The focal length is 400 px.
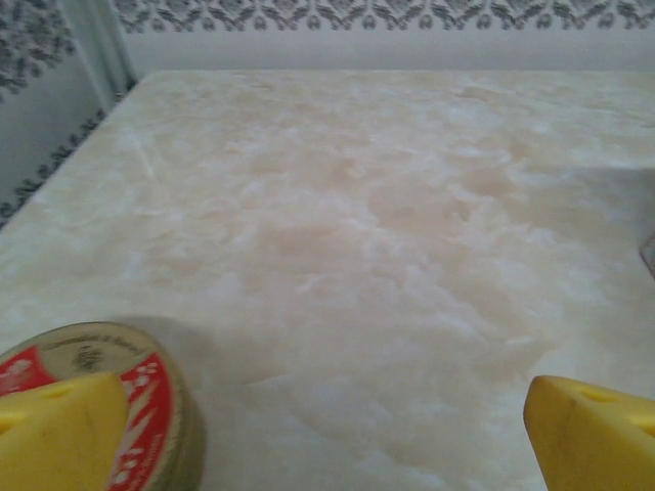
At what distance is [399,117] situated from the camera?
372 mm

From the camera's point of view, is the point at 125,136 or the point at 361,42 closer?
the point at 125,136

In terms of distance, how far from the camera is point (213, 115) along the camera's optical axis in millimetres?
392

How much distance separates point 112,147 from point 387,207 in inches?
9.98

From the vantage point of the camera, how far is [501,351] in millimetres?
205

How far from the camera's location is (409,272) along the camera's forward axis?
24.4 cm

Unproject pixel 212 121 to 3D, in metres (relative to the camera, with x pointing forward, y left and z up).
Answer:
(0.384, 0.104, 0.122)

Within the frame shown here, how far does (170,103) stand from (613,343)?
41.9cm

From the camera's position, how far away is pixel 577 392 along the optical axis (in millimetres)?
80

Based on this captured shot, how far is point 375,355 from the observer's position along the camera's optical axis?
8.14 inches

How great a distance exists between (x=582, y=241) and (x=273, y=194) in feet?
0.691

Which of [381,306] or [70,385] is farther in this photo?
[381,306]

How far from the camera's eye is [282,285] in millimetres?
241

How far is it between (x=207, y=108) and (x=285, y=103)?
3.08 inches

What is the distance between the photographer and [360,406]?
0.189 metres

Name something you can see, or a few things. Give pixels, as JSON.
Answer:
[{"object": "round red-labelled tin", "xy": [132, 400]}]

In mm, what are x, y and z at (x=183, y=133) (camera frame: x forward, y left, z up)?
(371, 127, 107)

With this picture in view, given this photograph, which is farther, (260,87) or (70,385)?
(260,87)
